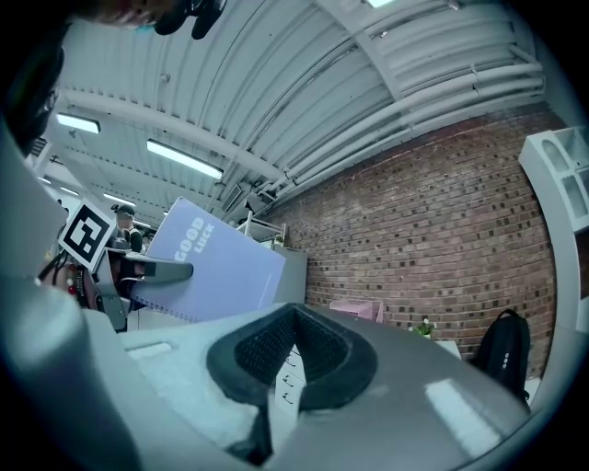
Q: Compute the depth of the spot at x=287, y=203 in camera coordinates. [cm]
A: Maybe 246.7 cm.
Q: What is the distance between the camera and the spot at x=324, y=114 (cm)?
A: 131.4 cm, roughly.
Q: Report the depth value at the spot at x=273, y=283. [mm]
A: It's 281 mm away.
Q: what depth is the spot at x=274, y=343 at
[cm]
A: Roughly 7.7 cm.
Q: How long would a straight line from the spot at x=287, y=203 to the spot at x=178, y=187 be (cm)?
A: It's about 284.5 cm.
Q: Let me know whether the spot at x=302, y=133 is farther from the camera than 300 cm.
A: No
